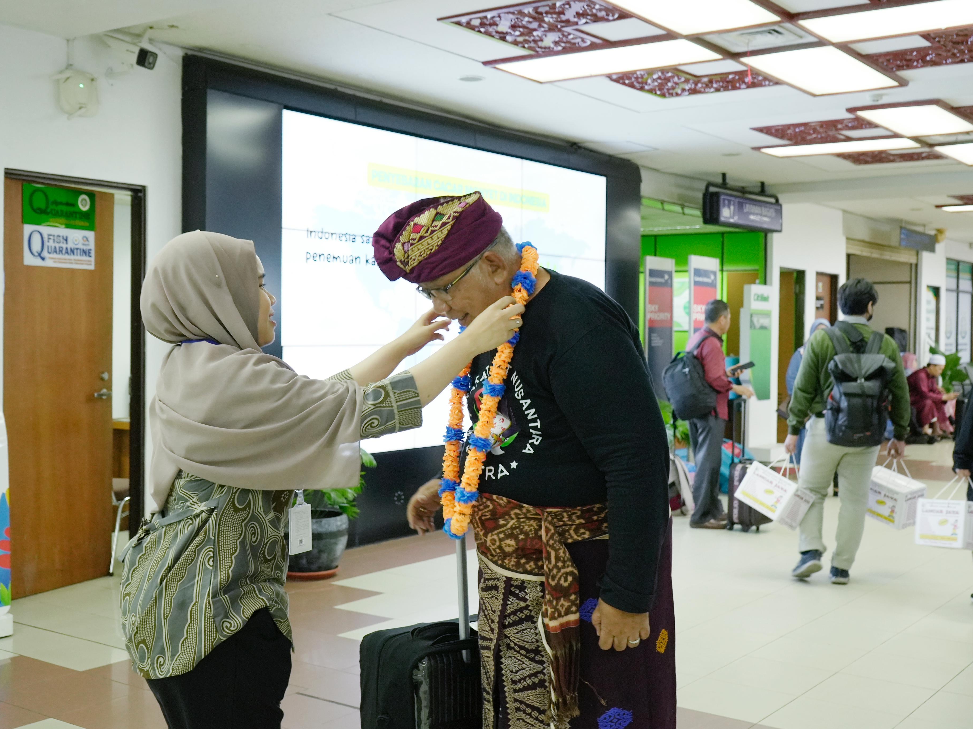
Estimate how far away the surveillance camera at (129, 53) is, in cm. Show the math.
Opposite edges: (102, 38), (158, 56)
Physical span ≈ 32.6 cm
Span in the image = √((158 - 102)² + (56 - 38)²) = 59 px
Focal length ≈ 970 px
Distance from the camera = focal length × physical span / span in the image = 970 × 32.6 / 59 = 536.0 cm
